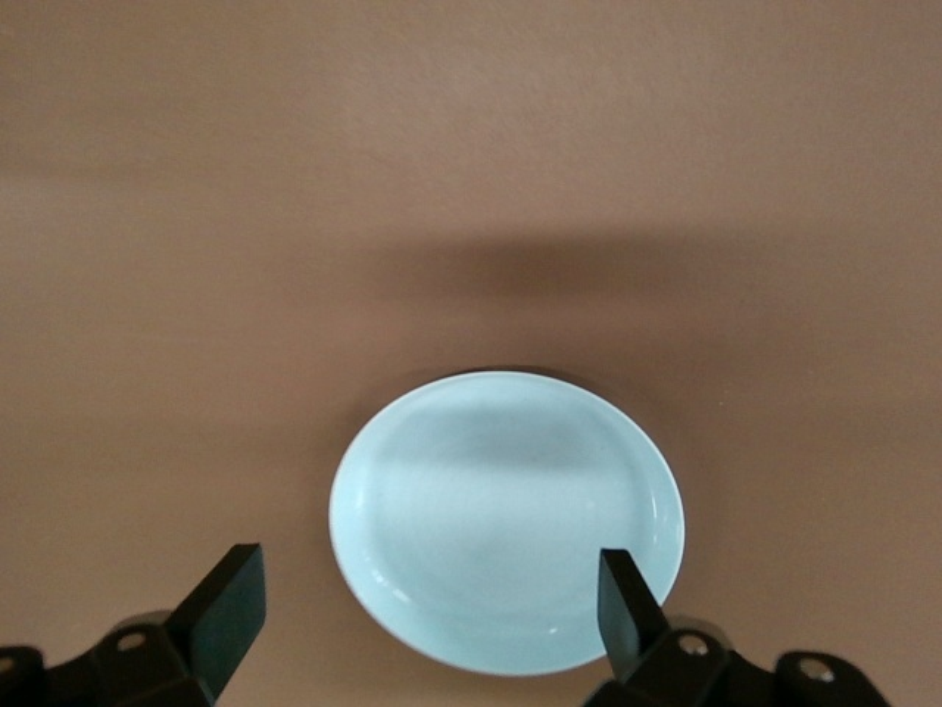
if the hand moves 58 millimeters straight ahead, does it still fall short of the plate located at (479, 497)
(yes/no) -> Yes.
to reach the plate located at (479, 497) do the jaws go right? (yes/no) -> Yes.
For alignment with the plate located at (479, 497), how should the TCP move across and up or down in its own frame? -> Right: 14 millimeters, then down: 34 millimeters.
